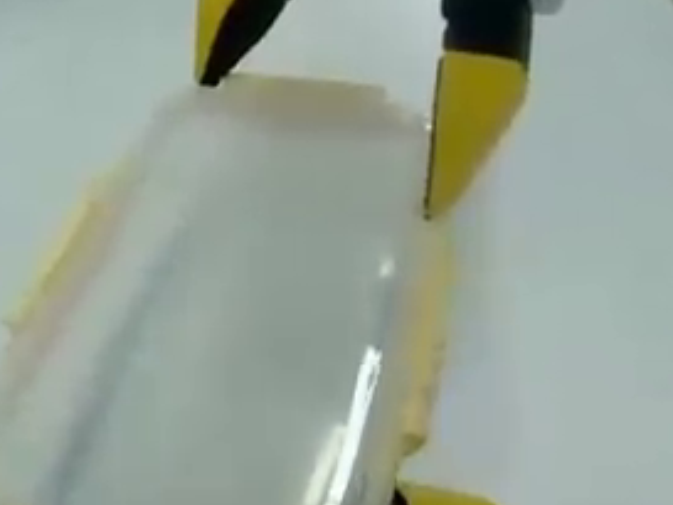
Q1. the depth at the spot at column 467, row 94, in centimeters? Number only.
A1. 13.0

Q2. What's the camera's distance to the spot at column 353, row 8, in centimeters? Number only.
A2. 36.5

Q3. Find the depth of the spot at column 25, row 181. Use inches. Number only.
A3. 10.1

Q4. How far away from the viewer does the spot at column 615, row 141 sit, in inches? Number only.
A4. 11.1

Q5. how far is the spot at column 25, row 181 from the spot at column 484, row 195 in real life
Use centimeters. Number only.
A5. 24.9

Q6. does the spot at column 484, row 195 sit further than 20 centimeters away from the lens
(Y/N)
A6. Y

